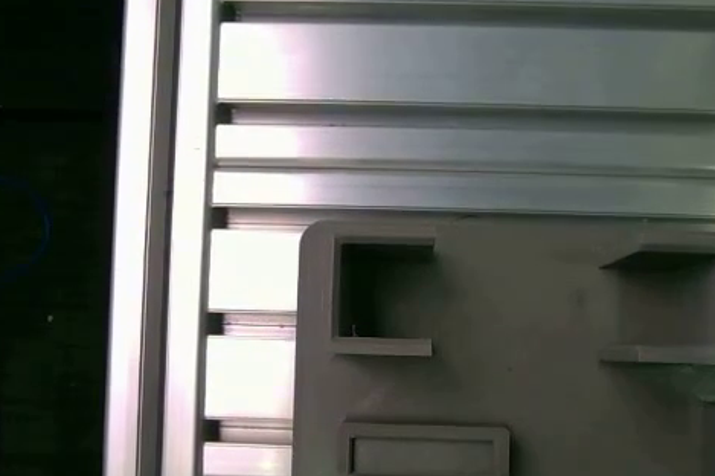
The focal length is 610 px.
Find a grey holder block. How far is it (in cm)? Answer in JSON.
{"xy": [680, 286], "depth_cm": 20.7}
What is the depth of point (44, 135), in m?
1.13
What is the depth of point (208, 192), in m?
0.23
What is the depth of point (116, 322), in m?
0.23
